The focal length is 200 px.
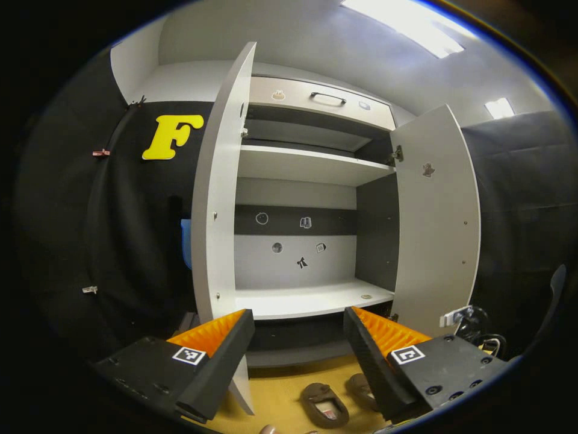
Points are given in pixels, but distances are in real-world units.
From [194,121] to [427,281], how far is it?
121.6 centimetres

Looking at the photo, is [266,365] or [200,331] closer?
[200,331]

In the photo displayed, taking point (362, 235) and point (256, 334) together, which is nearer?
point (256, 334)

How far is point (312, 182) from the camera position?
0.740m

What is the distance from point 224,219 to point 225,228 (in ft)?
0.059

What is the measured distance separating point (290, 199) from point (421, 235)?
47.1 cm

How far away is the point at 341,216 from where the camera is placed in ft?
2.499

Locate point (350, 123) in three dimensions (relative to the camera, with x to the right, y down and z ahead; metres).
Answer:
(0.196, -0.346, 0.536)

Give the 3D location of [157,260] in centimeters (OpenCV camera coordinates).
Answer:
(-61.0, 22.1, 71.5)

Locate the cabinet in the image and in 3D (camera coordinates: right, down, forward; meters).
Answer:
(305,181), at (0.063, -0.157, 0.727)

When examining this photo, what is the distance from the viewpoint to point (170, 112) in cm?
75.1

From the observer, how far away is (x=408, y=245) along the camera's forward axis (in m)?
0.458

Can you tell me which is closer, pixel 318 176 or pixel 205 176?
pixel 205 176

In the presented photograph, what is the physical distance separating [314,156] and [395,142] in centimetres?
29.0

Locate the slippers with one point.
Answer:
(326, 404)

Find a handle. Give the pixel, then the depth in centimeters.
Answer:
(326, 97), 48.8 centimeters

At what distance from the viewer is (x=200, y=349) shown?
0.254 feet

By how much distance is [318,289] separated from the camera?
588mm

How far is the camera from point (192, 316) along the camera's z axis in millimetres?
515

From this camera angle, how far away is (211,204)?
174 mm
